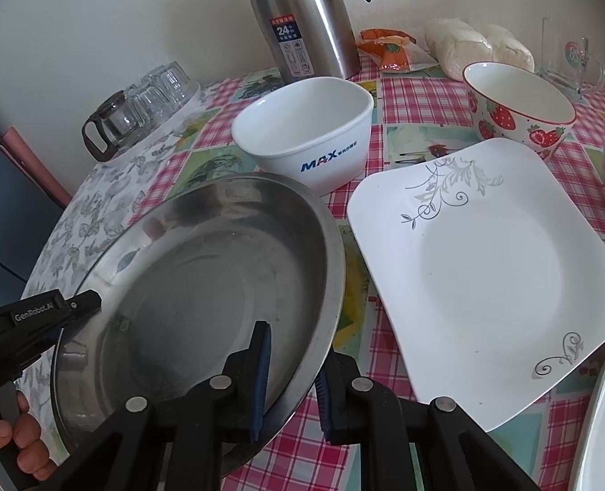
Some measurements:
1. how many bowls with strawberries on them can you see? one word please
one
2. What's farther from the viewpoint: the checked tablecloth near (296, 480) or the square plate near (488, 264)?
The square plate
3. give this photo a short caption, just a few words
gripper holding a metal basin over a table
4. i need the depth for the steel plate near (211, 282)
17.7 cm
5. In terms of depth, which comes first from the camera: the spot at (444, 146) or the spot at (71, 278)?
The spot at (444, 146)
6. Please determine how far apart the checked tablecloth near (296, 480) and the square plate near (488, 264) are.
17.2 cm
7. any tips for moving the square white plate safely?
grip it firmly by the edge and keep it level so it doesn't slip and chip.
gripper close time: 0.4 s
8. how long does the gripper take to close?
the gripper takes 0.4 s to close.
